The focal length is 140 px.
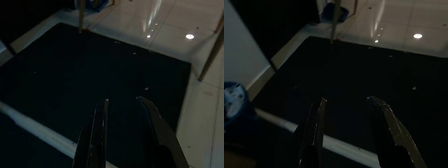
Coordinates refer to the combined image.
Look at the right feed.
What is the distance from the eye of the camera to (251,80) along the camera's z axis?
104.3 centimetres

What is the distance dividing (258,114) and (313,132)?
1081 millimetres

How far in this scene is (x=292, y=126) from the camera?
92.3 centimetres

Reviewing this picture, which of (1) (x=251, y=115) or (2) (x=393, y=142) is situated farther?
(1) (x=251, y=115)

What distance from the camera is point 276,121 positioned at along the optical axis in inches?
37.48

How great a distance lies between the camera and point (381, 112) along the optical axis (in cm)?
8.2

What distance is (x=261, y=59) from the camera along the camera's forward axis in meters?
1.071

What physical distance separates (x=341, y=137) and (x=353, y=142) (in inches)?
3.03

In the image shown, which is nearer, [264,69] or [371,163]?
[371,163]

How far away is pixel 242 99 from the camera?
737 mm

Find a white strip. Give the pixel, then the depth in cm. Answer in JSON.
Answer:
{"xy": [339, 147], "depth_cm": 81.9}

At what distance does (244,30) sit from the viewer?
905 millimetres

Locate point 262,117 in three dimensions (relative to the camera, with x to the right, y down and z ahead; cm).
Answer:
(-51.3, 23.2, 97.5)

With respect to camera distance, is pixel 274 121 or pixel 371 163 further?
pixel 274 121

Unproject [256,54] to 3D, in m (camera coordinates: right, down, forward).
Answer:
(-0.582, -0.208, 1.020)

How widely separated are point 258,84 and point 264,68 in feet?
0.454

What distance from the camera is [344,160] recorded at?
78.1 cm

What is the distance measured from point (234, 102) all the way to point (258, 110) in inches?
11.67
